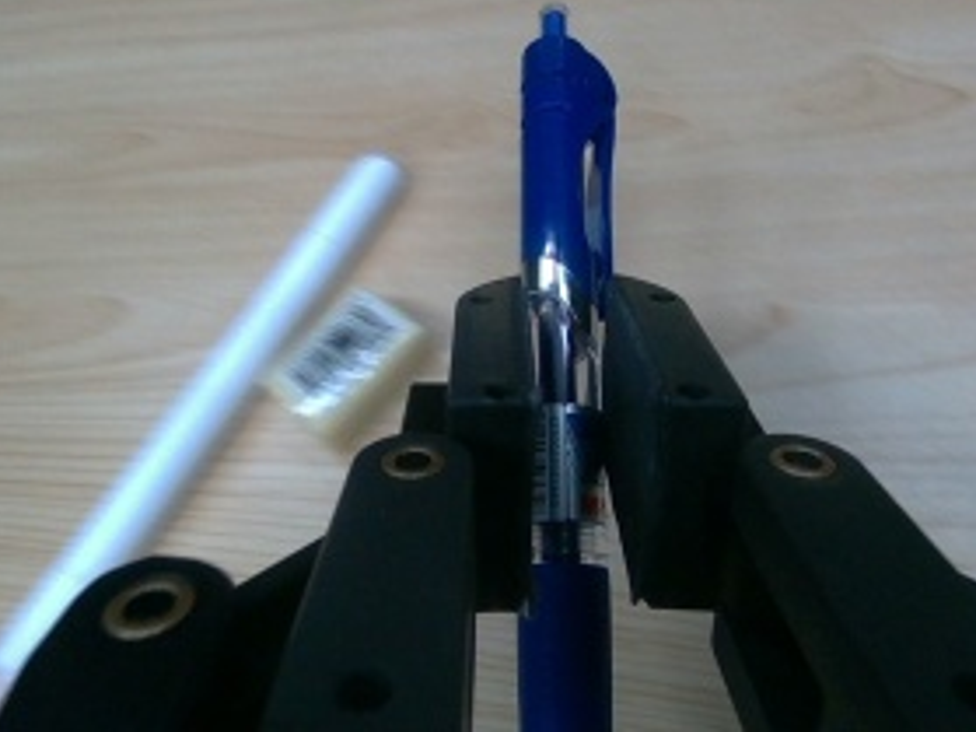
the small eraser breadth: 3.0cm
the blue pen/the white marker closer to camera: the blue pen
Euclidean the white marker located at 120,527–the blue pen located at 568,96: 12.6cm
